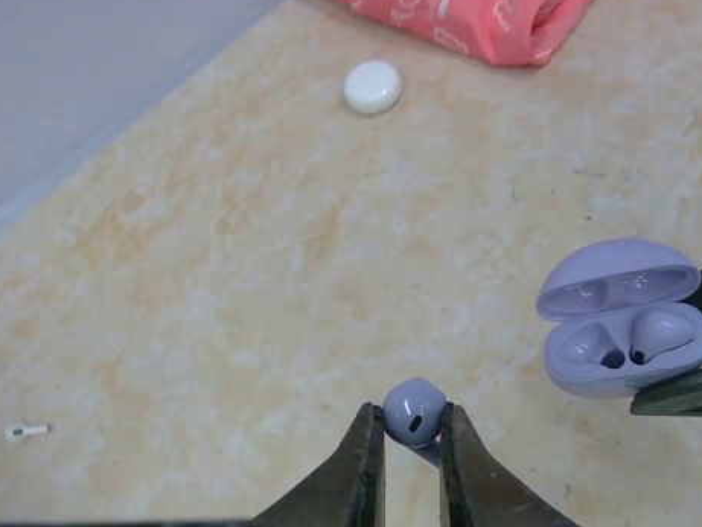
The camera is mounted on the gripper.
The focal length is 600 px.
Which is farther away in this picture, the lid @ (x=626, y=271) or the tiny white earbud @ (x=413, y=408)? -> lid
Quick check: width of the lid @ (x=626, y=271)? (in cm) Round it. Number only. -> 2
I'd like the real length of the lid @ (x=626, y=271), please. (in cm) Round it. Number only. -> 4
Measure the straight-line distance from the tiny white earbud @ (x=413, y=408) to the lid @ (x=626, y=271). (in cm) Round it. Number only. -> 8
